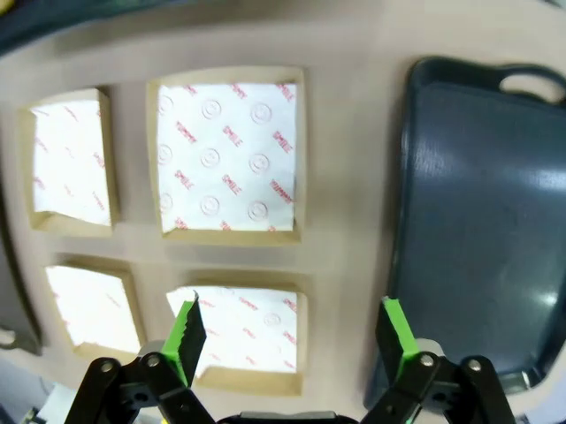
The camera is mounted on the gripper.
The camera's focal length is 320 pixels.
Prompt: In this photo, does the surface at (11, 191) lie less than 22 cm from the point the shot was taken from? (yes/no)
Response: No

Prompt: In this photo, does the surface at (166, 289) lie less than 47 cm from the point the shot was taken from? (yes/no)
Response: Yes

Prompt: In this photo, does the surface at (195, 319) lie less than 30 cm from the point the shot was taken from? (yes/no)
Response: Yes

